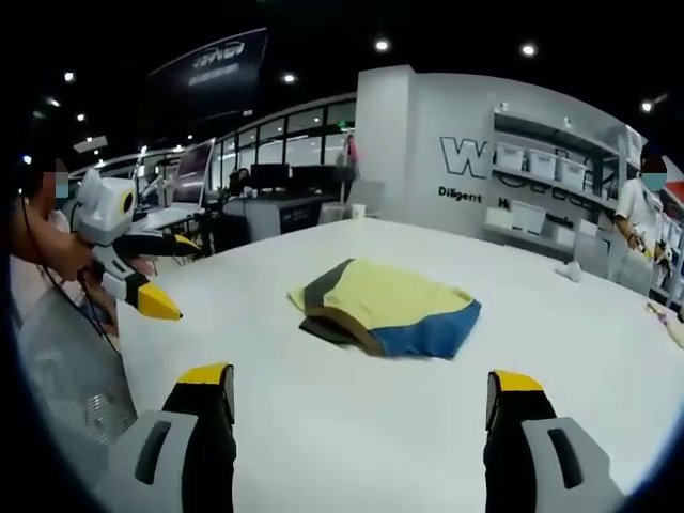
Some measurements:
<question>Find the distance between pixel x=534, y=248 and the camera. Round it.</question>
<answer>1.9 metres</answer>
<question>Distance to pixel x=423, y=216 exceeds distance to pixel x=464, y=158 by how much? Round it.</question>
<answer>0.5 metres</answer>
<question>Is pixel x=385, y=88 further back in the scene than pixel x=204, y=329? True or false?</question>
<answer>True</answer>
<question>which of pixel x=515, y=123 and pixel x=407, y=205 does the camera see from farther away</question>
<answer>Pixel x=407, y=205</answer>
<question>Between pixel x=407, y=205 and pixel x=204, y=329, what's the distance? Round it.</question>
<answer>2.7 metres</answer>
<question>Can you measure pixel x=534, y=248 to pixel x=385, y=88? Round it.</question>
<answer>2.6 metres</answer>
